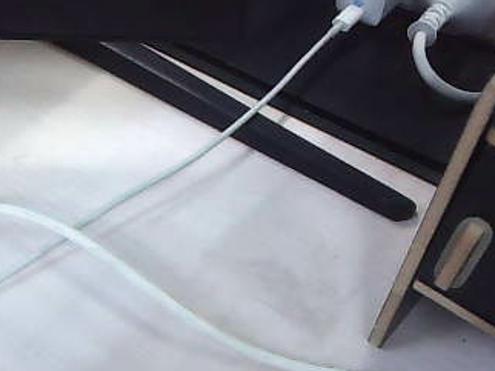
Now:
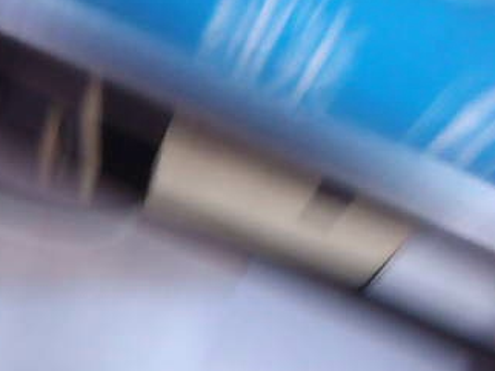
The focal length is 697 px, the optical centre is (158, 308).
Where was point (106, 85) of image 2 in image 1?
out of view
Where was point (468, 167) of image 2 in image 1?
out of view
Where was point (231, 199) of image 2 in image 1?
out of view
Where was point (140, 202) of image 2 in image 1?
out of view
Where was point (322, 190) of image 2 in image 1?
out of view
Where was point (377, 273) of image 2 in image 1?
out of view
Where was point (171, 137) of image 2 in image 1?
out of view
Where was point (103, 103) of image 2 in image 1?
out of view
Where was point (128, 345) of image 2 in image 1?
out of view
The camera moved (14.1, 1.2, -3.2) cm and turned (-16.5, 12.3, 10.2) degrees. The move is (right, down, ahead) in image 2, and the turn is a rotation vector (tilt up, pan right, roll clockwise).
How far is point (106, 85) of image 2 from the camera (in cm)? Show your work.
Same point in image 1: out of view, so can't triangulate
Estimated depth ≈ 21.1 cm
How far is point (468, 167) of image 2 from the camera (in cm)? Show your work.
Same point in image 1: out of view, so can't triangulate
Estimated depth ≈ 18.7 cm
